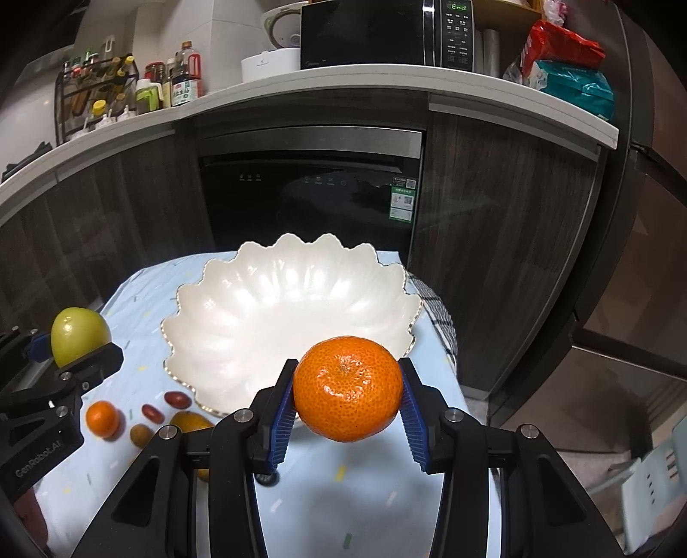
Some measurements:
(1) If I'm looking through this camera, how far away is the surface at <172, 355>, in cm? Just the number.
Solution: 21.6
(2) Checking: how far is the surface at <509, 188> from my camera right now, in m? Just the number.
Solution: 0.361
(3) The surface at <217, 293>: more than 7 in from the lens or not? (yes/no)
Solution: yes
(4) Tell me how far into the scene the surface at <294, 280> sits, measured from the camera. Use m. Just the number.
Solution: 0.375
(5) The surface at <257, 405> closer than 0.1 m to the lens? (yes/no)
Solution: yes
